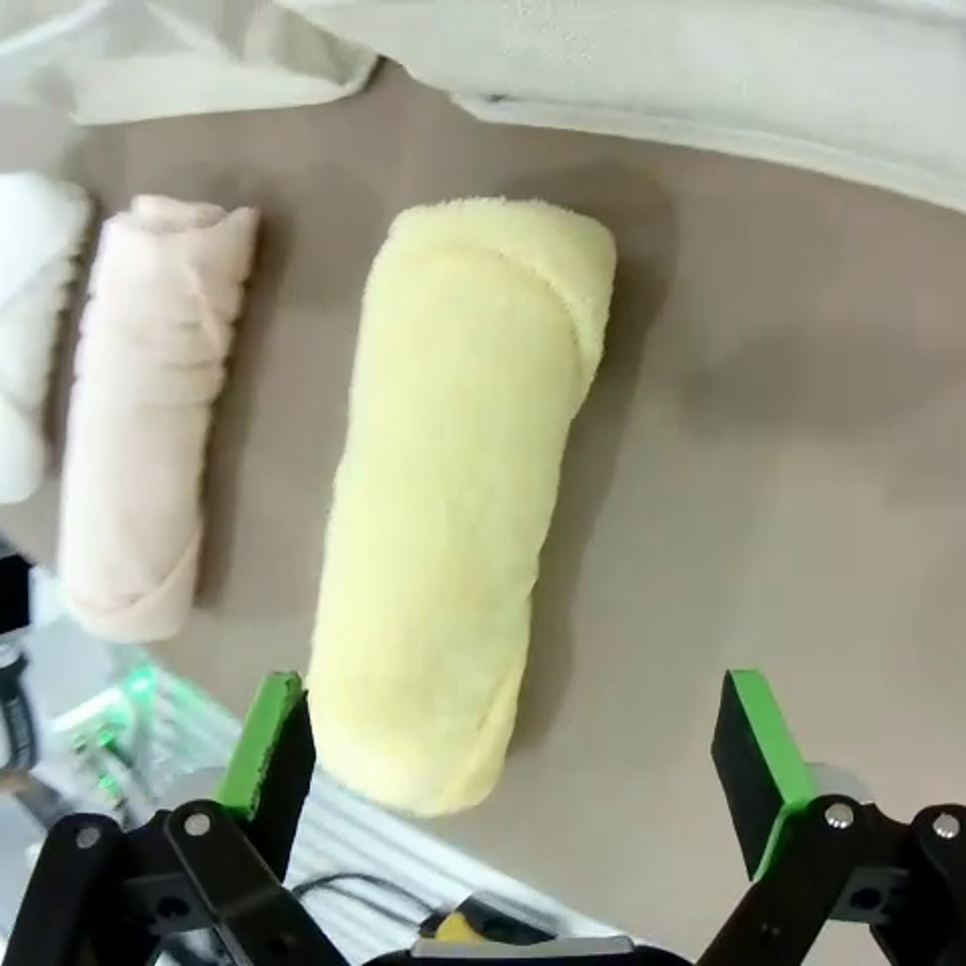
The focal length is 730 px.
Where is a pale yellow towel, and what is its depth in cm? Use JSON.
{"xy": [463, 463], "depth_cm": 21.4}
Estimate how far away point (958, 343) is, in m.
0.200
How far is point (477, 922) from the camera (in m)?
0.483
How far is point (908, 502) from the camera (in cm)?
21.6
